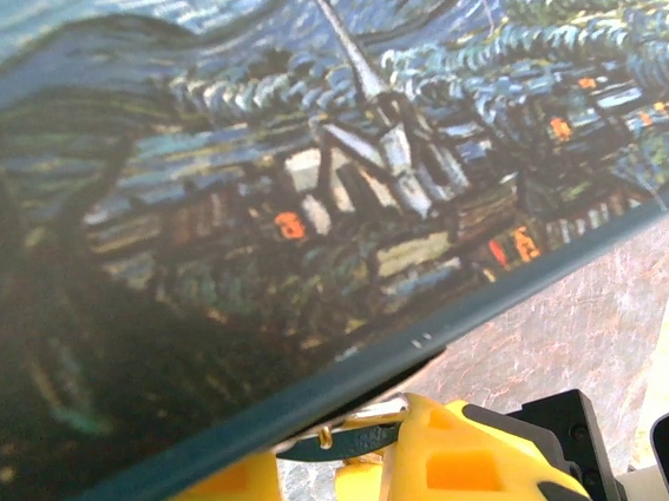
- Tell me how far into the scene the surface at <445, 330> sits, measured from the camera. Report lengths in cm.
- 6.9cm.
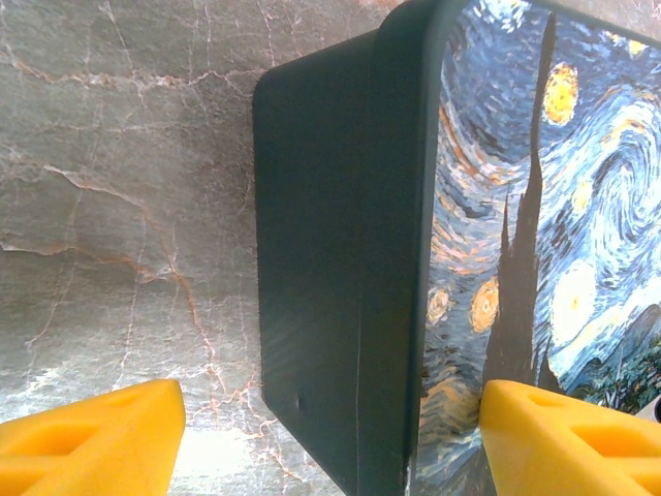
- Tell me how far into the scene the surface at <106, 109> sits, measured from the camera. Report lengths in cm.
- 10.4cm.
